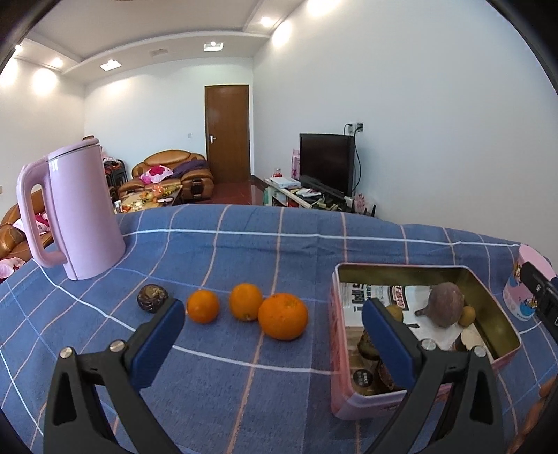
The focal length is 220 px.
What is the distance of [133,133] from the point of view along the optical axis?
3.059 metres

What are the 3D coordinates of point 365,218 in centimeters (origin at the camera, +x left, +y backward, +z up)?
(-13.4, -29.0, 2.9)

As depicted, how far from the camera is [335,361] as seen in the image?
0.143 m

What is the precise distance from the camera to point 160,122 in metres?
3.203

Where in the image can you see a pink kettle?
[82,210]

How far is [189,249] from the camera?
0.995ft

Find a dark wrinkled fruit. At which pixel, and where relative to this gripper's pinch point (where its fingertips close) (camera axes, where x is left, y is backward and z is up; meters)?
(152, 298), offset (0.134, -0.075, -0.031)

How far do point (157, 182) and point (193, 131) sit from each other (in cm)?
143.9

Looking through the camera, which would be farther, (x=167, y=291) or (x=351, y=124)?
(x=351, y=124)

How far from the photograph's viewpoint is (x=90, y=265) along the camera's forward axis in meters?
0.250

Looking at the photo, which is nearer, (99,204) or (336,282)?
(336,282)

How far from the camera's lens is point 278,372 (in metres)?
0.154

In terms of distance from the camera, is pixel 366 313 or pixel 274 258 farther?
pixel 274 258

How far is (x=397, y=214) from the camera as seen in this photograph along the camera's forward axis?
1200 mm

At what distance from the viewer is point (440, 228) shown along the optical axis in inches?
10.40

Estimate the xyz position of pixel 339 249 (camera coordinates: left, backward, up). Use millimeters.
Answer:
(-86, -269, -14)

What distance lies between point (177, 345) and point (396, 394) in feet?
0.619

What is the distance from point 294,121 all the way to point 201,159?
6.346 ft

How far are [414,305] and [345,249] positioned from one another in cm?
11.8

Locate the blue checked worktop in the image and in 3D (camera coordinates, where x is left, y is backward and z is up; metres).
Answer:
[244, 244], at (0.038, -0.289, -0.008)
